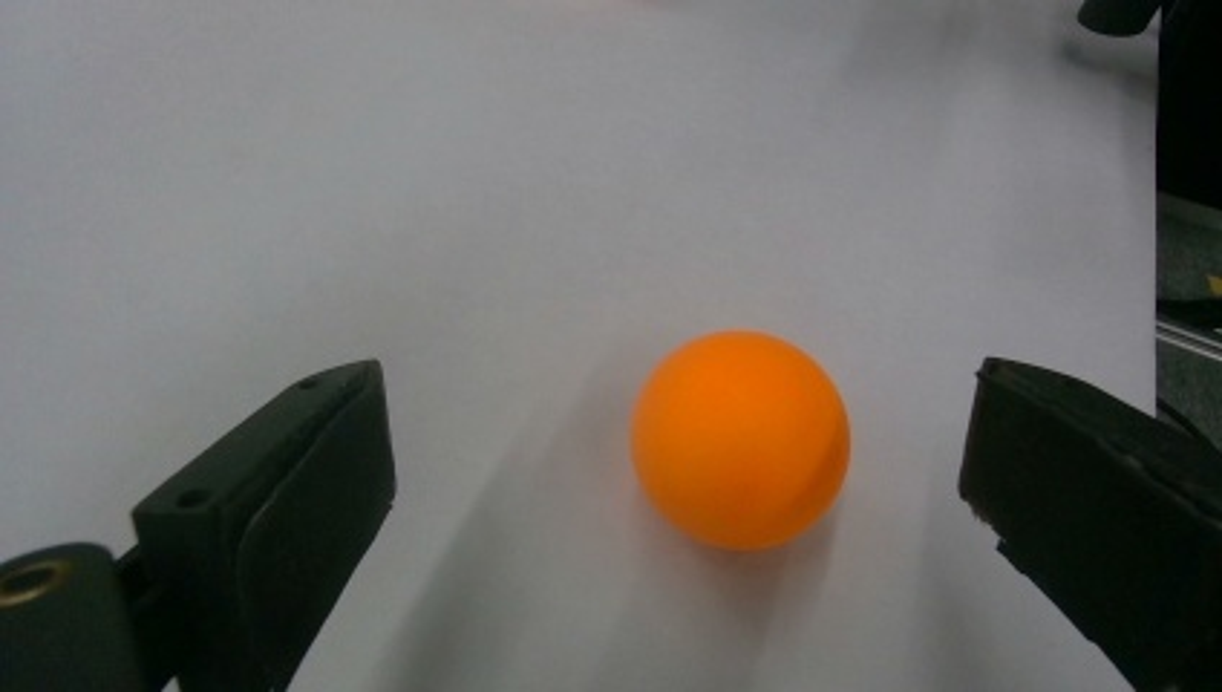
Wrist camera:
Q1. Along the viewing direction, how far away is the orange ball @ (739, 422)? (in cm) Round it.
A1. 10

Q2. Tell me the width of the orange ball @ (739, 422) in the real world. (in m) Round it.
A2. 0.04

